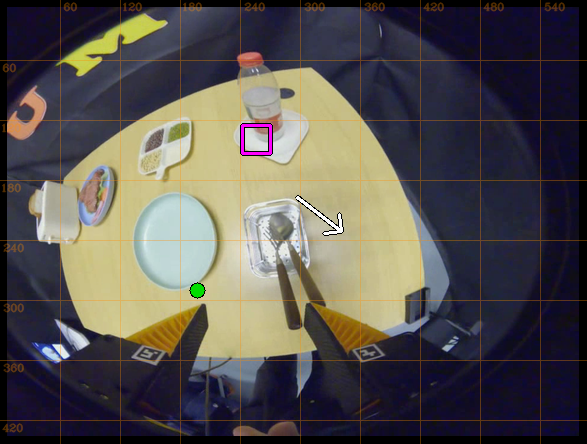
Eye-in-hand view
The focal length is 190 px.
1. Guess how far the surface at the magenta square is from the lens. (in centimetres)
36.1 centimeters.
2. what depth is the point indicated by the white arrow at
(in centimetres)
32.3 centimeters.
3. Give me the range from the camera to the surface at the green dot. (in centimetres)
30.6 centimeters.
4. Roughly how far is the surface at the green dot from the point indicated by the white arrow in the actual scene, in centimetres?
29.0 centimeters.
